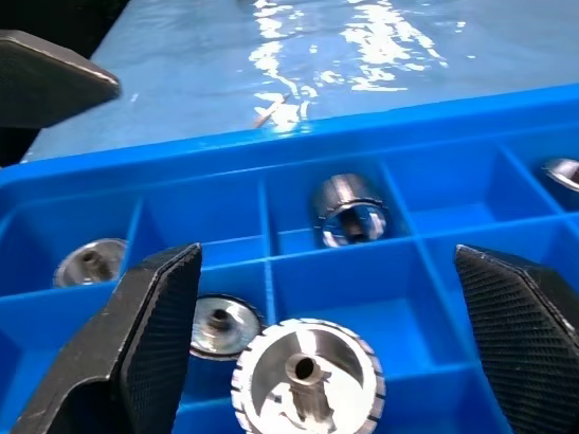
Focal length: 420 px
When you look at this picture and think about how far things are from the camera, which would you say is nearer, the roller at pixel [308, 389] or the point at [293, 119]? the roller at pixel [308, 389]
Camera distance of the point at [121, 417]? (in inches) roughly 2.4 inches
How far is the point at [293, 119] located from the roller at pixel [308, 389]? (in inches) roughly 9.1 inches
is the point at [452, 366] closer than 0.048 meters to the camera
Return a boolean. false
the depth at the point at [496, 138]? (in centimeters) roughly 18.7 centimeters
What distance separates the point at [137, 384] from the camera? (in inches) roughly 2.5 inches
